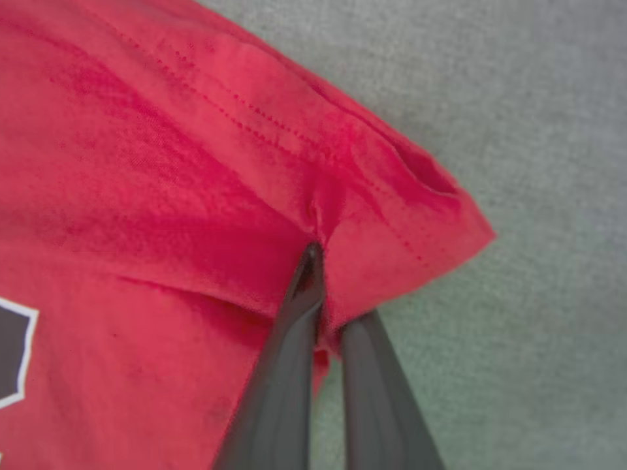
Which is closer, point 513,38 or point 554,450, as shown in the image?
point 513,38

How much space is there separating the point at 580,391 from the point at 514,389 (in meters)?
0.023

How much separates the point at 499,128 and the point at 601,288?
6.1 cm

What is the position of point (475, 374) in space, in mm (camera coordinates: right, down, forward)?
(52, 44, 99)

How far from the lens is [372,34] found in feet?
0.277

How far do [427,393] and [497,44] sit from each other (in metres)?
0.106

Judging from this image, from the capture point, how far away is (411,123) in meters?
0.087

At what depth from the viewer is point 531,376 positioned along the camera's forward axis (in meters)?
0.099

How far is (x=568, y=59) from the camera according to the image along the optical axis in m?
0.085

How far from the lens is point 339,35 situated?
85mm

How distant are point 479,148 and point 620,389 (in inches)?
3.82

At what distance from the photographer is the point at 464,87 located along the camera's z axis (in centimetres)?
8.6

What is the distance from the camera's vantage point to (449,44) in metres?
0.084

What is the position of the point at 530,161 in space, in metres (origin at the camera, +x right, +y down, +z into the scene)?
(0.062, -0.021, 0.088)

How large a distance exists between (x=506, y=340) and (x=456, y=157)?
59 mm

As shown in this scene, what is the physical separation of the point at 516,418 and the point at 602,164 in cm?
8.5

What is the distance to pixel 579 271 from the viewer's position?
93mm

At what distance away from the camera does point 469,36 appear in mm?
84

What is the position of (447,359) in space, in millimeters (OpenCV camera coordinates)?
(42, 39, 98)
